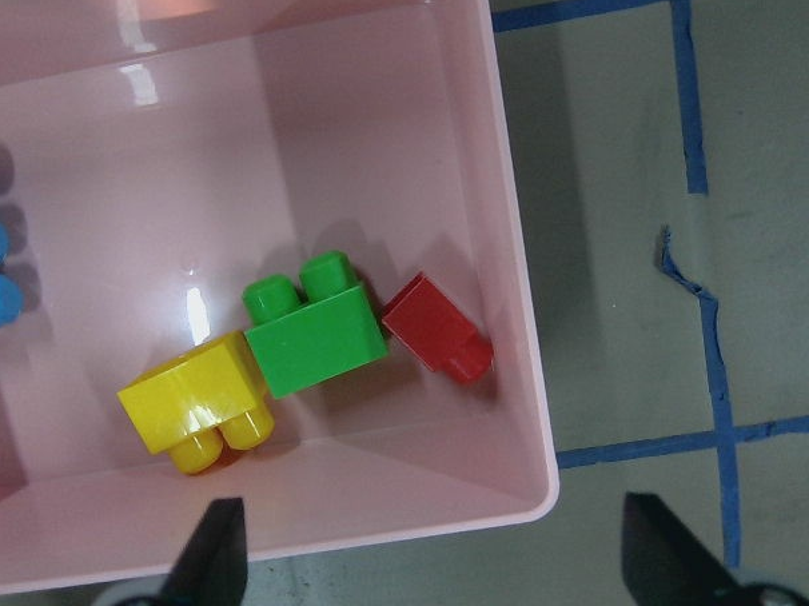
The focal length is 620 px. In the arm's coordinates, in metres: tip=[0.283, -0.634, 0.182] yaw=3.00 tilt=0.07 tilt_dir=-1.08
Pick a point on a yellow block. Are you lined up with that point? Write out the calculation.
Yellow block: at (211, 389)
Going straight down, the gripper lands at: (421, 372)
Error right in the picture: about -0.107 m
Error up in the picture: about 0.000 m
Picture right, in the arm's axes = (cos(yaw), sin(yaw)) = (cos(3.00), sin(3.00)) = (-0.990, 0.141)
Picture up, in the arm's axes = (-sin(yaw), cos(yaw)) = (-0.141, -0.990)
Move = error right * picture right + error up * picture up = -0.107 * (-0.990, 0.141) + 0.000 * (-0.141, -0.990) = (0.106, -0.015) m
New position = tip + move = (0.283, -0.634) + (0.106, -0.015) = (0.389, -0.649) m
Distance to move = sqrt(0.106^2 + (-0.015)^2) = 0.107 m
Lined up (within 0.02 m)? 0.107 >= 0.02, so no
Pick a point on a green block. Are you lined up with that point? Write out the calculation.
Green block: at (306, 342)
Going straight down, the gripper lands at: (421, 372)
Error right in the picture: about -0.058 m
Error up in the picture: about 0.023 m
Picture right, in the arm's axes = (cos(yaw), sin(yaw)) = (cos(3.00), sin(3.00)) = (-0.990, 0.141)
Picture up, in the arm's axes = (-sin(yaw), cos(yaw)) = (-0.141, -0.990)
Move = error right * picture right + error up * picture up = -0.058 * (-0.990, 0.141) + 0.023 * (-0.141, -0.990) = (0.054, -0.031) m
New position = tip + move = (0.283, -0.634) + (0.054, -0.031) = (0.337, -0.665) m
Distance to move = sqrt(0.054^2 + (-0.031)^2) = 0.062 m
Lined up (within 0.02 m)? 0.062 >= 0.02, so no
